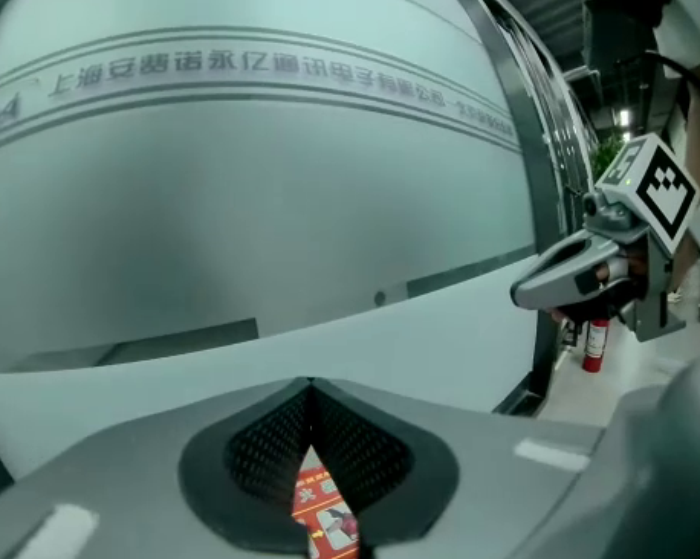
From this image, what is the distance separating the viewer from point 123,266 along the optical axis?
257mm

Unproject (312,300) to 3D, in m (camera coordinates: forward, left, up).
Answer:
(0.421, 0.068, -0.039)

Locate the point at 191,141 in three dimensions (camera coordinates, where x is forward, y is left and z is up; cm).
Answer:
(29.4, 26.2, 23.8)

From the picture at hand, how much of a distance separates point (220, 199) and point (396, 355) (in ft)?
1.584

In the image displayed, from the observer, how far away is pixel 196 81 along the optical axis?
0.280 metres

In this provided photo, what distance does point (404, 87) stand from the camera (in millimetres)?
519

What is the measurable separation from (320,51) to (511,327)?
3.467 feet

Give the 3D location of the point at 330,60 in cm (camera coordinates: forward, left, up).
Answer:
(41.0, 2.3, 51.3)

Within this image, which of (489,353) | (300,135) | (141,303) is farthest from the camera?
(489,353)

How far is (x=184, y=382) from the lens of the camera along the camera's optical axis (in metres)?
0.311

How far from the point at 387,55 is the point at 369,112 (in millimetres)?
248

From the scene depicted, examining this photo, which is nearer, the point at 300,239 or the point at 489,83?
the point at 300,239

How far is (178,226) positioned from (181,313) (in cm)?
14.4

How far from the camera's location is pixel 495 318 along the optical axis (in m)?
0.736

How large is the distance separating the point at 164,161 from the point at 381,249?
0.448 m

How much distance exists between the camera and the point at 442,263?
23.50 inches

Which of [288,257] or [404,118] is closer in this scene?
[288,257]

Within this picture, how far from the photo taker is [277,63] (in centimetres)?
35.2

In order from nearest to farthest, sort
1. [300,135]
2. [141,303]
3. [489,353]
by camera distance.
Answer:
[141,303]
[300,135]
[489,353]

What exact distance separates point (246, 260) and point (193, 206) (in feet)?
0.419

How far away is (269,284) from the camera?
0.380 metres

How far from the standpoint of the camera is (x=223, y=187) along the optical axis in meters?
0.330

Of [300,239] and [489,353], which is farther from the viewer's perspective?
[489,353]
